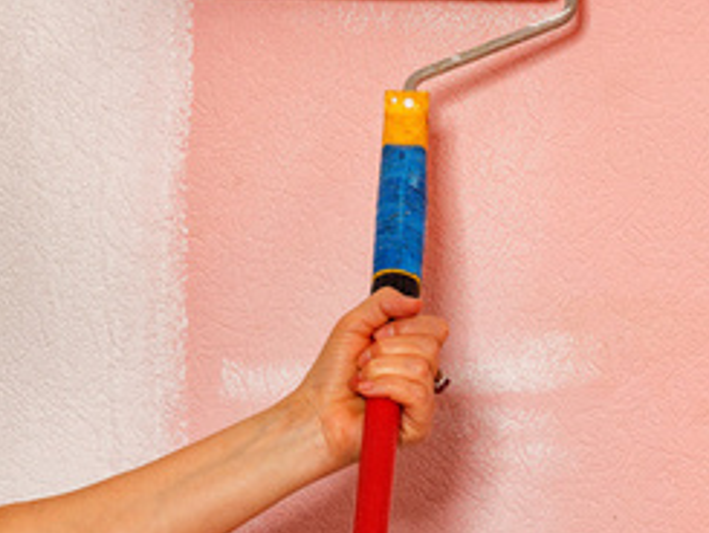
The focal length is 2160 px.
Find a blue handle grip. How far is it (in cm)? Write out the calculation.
Pixel: (400, 218)
Endpoints: (397, 288), (406, 146)
Size in pixels = √((406 − 397)² + (288 − 146)²) = 142 px
True size ≈ 8.6 cm
Distance = focal length × true size ÷ size in pixels = 2160 × 8.6 ÷ 142 = 130.8 cm
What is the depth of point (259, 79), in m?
1.42
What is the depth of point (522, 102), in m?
1.43
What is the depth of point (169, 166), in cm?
142.0
